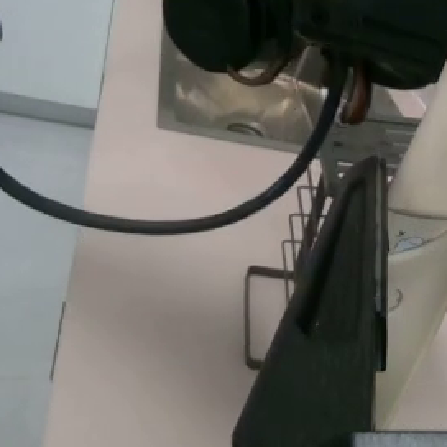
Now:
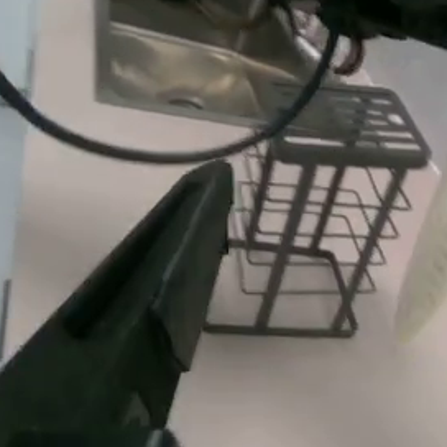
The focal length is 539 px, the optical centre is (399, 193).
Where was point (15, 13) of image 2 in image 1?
[94, 37]
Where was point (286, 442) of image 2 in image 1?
out of view
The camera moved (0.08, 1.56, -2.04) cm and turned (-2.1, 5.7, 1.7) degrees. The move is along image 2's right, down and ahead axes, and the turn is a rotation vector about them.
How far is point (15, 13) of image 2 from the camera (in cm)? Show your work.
In image 1: (94, 37)
Lens distortion: too large to triangulate
Depth ≈ 156.9 cm
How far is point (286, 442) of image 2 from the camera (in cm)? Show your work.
In image 1: out of view, so can't triangulate
Depth ≈ 43.2 cm
